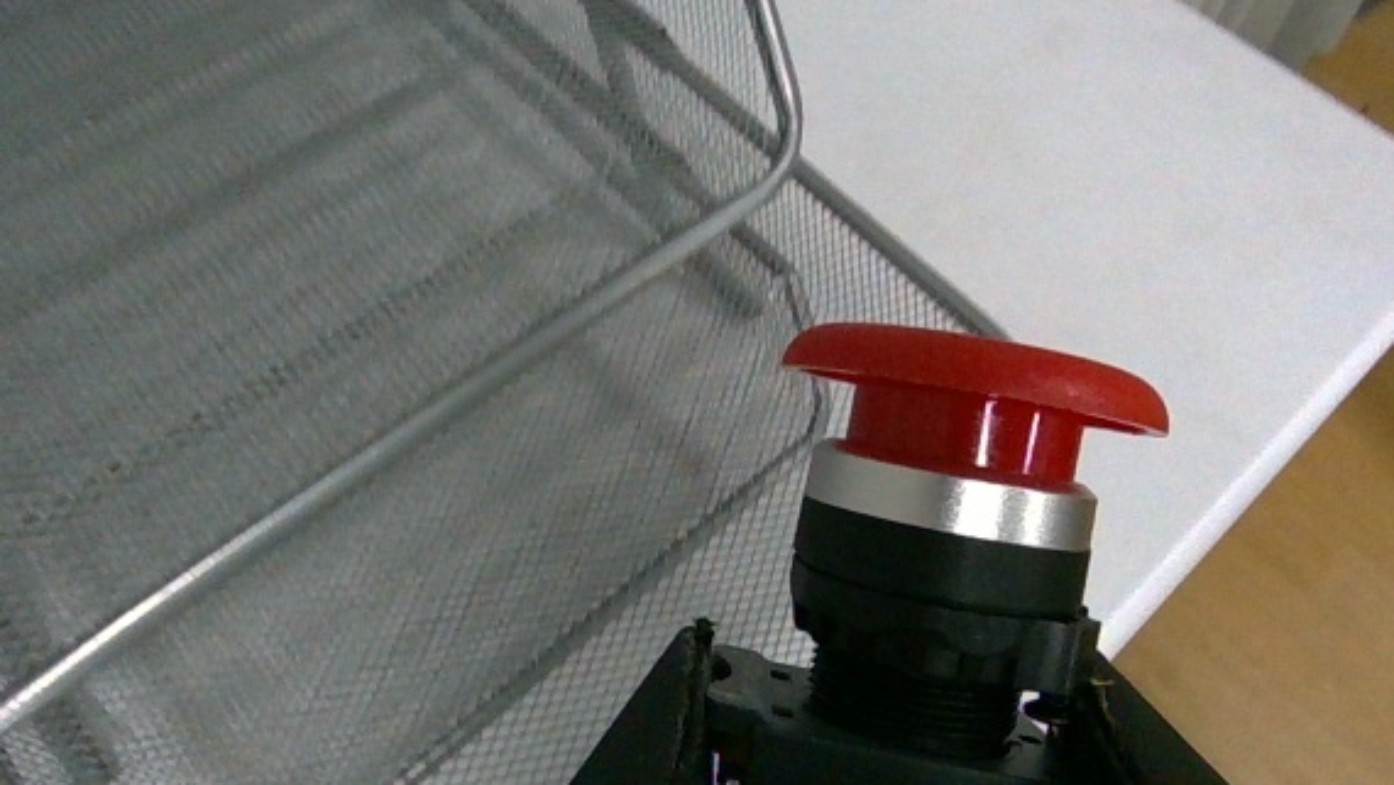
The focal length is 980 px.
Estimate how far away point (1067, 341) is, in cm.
40.3
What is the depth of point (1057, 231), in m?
0.431
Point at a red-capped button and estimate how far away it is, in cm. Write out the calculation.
Position in the image: (959, 404)
Edges: (962, 474), (984, 339)
Apparent size = √((984 − 962)² + (474 − 339)²) = 137 px
Actual size ≈ 1.2 cm
Distance = focal length × actual size ÷ apparent size = 980 × 1.2 ÷ 137 = 8.6 cm
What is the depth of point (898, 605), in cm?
8.5
